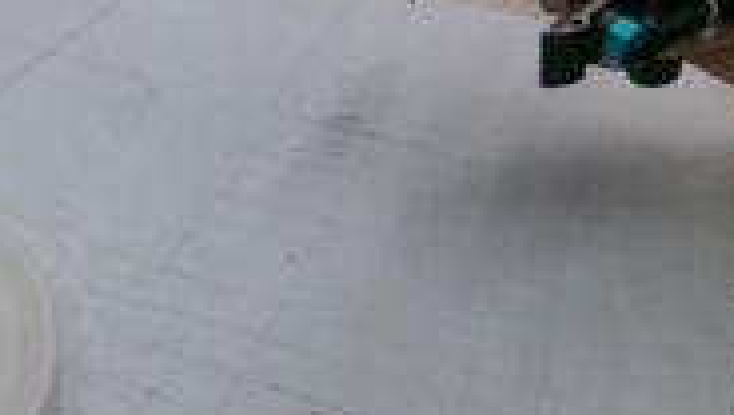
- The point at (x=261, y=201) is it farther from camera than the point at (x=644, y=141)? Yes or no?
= no
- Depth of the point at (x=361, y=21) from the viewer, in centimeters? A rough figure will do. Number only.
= 55
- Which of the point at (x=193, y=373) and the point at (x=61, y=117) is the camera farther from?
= point at (x=61, y=117)
